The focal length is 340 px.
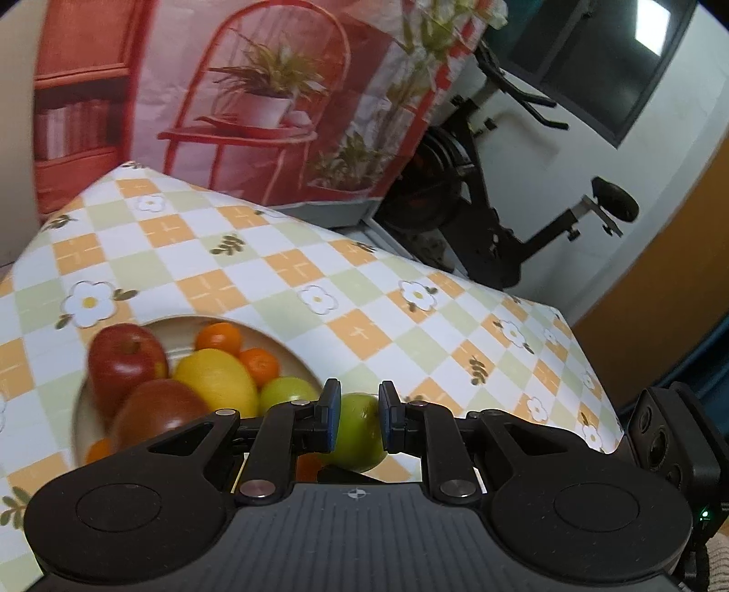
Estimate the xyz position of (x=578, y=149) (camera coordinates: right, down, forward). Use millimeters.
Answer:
(930, -669, 1098)

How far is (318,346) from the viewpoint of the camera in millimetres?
319

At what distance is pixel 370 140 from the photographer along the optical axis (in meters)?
1.028

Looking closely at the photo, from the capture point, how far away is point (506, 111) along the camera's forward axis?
4.089 feet

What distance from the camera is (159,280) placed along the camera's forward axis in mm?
285

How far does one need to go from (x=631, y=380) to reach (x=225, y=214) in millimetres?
1083

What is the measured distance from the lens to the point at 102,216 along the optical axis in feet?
0.983

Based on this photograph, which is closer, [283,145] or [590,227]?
[283,145]

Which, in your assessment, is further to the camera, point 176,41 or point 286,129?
point 286,129

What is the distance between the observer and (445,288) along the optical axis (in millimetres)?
499

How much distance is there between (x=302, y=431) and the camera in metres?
0.102

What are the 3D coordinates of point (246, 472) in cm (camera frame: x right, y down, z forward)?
(-2.4, 3.6, 6.6)

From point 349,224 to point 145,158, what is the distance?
3.002 feet

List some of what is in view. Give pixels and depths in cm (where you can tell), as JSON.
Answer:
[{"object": "red apple", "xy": [125, 359], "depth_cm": 16.2}, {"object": "green apple", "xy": [359, 431], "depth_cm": 14.8}, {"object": "yellow lemon", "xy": [218, 380], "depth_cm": 18.8}, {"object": "exercise bike", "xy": [482, 218]}, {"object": "plate", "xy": [269, 343], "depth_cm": 26.5}, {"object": "darker red-brown fruit", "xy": [157, 410], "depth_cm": 13.3}]

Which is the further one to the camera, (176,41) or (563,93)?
(563,93)

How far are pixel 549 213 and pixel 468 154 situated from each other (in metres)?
0.449

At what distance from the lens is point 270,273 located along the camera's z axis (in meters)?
0.359

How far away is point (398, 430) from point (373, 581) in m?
0.072
